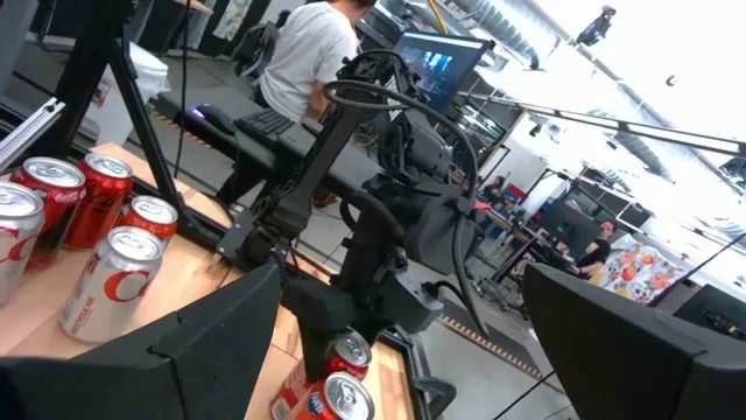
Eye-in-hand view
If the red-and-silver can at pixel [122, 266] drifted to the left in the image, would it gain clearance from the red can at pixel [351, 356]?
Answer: yes
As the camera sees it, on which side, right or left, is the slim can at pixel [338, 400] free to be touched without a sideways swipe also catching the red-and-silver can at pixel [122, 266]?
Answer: right
